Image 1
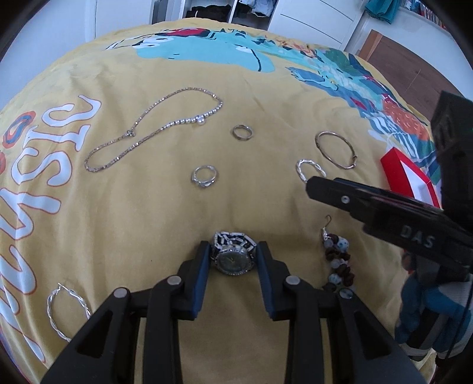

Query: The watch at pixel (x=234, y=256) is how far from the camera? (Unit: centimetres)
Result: 10.7 centimetres
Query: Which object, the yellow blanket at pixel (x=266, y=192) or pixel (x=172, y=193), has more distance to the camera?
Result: the yellow blanket at pixel (x=266, y=192)
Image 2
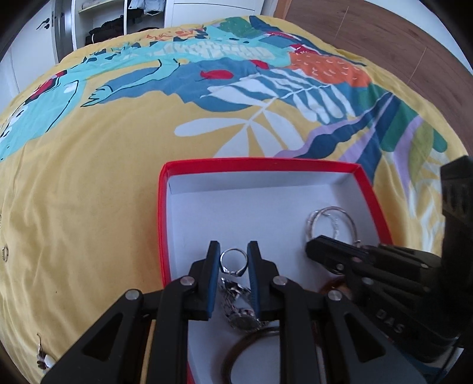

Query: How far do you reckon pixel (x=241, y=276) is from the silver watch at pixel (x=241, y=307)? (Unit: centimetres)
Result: 2.4 centimetres
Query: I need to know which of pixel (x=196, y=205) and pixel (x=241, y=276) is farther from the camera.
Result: pixel (x=196, y=205)
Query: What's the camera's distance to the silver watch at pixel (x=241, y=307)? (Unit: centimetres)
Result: 11.3 centimetres
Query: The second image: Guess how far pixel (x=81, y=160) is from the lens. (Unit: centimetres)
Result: 14.8 centimetres
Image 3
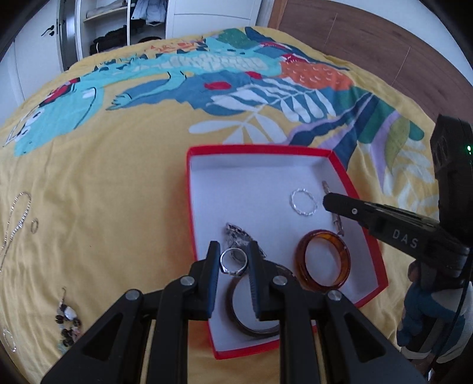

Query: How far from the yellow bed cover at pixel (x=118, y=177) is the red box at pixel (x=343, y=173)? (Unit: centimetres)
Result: 30.0 centimetres
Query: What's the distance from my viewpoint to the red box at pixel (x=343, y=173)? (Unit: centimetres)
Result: 21.9 centimetres
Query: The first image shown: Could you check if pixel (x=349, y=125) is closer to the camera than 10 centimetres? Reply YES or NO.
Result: NO
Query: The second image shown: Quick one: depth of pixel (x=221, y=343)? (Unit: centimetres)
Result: 9.9 centimetres
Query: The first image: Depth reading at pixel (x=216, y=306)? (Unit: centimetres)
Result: 9.3 centimetres
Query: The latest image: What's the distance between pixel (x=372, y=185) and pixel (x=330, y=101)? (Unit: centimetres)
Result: 28.8 centimetres
